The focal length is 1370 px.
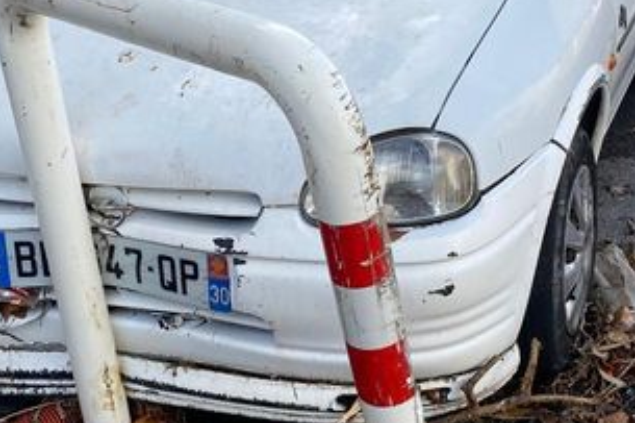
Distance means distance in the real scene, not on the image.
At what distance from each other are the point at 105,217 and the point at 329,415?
2.19 ft

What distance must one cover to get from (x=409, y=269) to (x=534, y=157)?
50 cm

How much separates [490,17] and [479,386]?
90 cm

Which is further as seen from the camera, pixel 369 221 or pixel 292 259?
pixel 292 259

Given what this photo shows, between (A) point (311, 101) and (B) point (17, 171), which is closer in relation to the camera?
(A) point (311, 101)

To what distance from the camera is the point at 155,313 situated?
312cm

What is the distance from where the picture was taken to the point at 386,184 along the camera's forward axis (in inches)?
116

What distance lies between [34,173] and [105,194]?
0.65 feet

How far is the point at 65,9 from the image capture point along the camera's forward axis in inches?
102

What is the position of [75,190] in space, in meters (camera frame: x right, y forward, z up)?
(-0.52, 2.93, 0.04)

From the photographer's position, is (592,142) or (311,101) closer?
(311,101)

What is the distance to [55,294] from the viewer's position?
3088mm

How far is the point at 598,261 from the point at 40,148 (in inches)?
71.7

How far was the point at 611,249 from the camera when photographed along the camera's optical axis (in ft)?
13.2

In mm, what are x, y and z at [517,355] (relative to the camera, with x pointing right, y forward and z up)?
(469, 3224, -337)

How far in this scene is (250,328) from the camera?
3061mm

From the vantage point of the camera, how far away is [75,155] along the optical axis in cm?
303

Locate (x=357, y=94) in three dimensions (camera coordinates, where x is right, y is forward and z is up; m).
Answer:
(0.09, 3.05, 0.26)

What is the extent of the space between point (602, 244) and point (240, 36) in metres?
2.24

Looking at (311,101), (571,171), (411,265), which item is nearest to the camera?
(311,101)

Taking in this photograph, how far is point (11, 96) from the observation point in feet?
9.43

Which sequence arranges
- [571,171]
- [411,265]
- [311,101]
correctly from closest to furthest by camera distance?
[311,101], [411,265], [571,171]

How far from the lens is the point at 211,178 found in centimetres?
297
